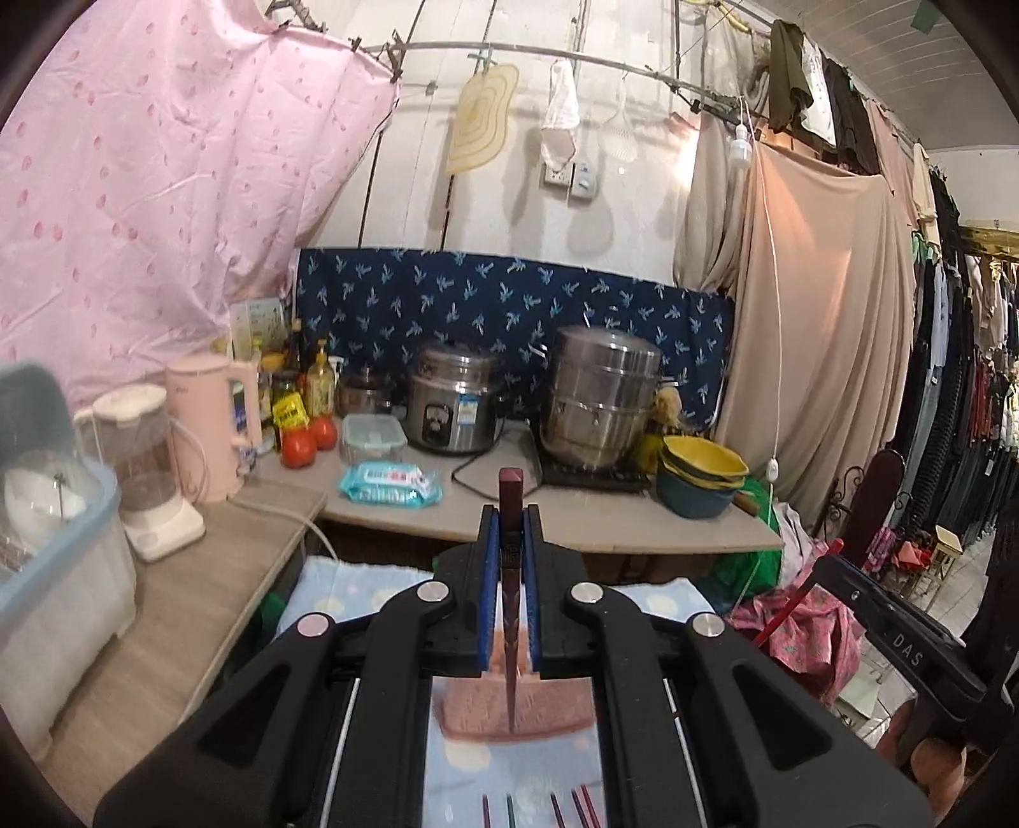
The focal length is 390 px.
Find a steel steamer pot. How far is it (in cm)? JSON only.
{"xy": [603, 375], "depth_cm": 85.4}
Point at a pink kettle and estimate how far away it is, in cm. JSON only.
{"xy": [199, 383], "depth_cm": 48.5}
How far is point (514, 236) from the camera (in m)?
1.194
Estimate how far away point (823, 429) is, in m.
1.065
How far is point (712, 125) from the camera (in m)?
0.963
